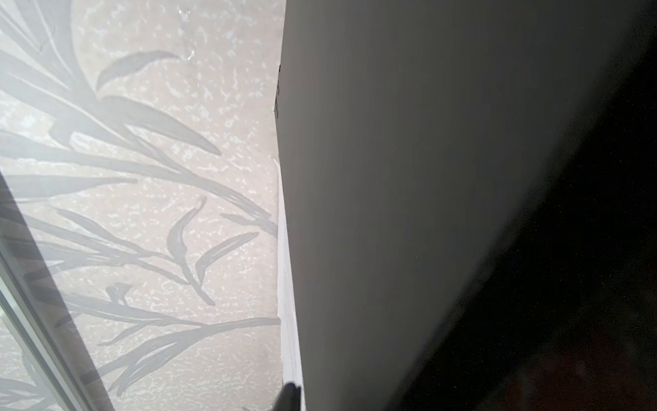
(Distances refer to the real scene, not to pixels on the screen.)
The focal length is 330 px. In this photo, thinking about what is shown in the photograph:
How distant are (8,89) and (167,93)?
0.16 m

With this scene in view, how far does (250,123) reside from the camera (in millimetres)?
418

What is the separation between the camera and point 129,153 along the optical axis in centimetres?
40.8

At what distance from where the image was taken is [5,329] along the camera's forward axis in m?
0.51

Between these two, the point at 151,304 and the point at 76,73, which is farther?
the point at 151,304

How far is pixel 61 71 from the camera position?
0.35 metres

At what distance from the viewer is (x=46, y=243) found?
0.45m

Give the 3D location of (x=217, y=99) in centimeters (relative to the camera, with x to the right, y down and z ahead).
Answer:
(-13.4, -11.9, 39.4)

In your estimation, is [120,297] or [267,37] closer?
[267,37]

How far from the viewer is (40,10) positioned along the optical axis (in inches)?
12.52

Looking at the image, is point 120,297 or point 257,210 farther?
point 120,297

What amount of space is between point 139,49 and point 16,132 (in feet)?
0.57

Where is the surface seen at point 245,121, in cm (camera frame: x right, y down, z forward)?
(-10.6, -9.9, 41.5)

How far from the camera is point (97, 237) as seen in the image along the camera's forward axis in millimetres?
460

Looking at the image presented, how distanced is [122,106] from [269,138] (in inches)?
6.75

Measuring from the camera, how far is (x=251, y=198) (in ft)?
1.56

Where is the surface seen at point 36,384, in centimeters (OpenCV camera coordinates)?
(-53.6, 30.7, 58.7)

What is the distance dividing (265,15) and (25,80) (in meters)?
0.26

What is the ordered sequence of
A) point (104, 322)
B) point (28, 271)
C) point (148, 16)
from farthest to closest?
point (104, 322) > point (28, 271) > point (148, 16)

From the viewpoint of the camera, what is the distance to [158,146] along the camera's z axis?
41.1 centimetres

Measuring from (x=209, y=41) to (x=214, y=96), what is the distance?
0.188 feet

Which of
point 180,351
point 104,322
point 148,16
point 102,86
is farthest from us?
point 180,351

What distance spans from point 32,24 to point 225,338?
52.1cm
